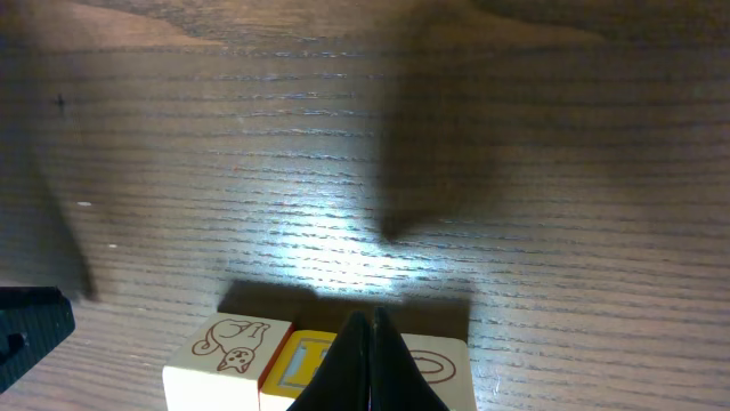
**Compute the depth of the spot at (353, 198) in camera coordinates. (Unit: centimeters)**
About 11.2 cm.

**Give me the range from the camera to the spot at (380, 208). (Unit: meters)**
Maybe 0.111 m.

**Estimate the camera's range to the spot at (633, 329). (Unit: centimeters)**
It's about 10.8 cm away.

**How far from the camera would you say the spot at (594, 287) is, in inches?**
4.2 in.

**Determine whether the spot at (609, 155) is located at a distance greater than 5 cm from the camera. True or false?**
true

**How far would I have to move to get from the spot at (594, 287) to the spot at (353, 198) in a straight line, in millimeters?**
~75 mm

